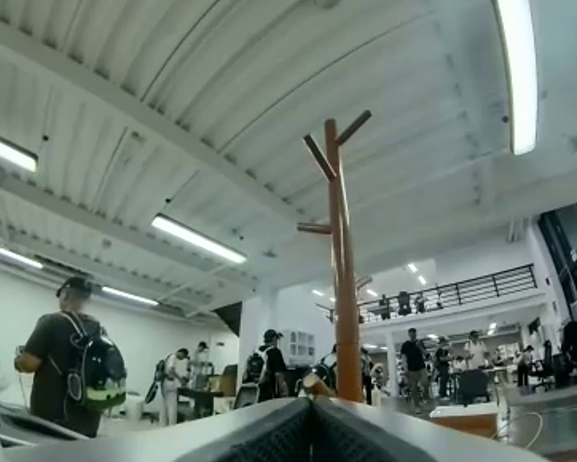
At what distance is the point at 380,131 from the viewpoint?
6.437 ft

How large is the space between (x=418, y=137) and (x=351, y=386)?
225.1 cm

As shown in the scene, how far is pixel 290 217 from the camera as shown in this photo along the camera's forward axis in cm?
277.3

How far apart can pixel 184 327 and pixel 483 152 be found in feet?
22.225

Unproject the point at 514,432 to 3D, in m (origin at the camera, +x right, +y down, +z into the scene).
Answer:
(3.087, 2.613, 1.720)

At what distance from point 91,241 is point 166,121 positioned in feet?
9.883

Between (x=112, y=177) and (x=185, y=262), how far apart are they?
5.781 feet

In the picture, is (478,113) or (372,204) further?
(372,204)

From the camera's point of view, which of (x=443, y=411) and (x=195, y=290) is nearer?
(x=443, y=411)

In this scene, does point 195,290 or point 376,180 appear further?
point 195,290

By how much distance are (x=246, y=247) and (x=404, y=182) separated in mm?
2347

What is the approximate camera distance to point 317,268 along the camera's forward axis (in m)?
3.860

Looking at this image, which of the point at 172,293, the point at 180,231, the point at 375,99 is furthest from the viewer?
the point at 172,293

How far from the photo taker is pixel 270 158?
2.286m

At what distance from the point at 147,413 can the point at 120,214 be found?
4756mm

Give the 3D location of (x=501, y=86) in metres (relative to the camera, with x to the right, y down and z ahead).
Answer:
(1.596, -1.223, 1.397)

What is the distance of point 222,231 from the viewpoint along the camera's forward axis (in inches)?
130.07

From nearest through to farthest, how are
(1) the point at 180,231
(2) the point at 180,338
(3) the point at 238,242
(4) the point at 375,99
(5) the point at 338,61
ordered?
1. (5) the point at 338,61
2. (4) the point at 375,99
3. (1) the point at 180,231
4. (3) the point at 238,242
5. (2) the point at 180,338

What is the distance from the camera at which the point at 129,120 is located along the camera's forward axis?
168.1 cm

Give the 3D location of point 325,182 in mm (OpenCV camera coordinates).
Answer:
(383, -512, 2515)

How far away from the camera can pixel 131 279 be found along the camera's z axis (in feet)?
14.882

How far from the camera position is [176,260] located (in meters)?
3.664

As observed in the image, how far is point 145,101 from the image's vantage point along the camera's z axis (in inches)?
69.40
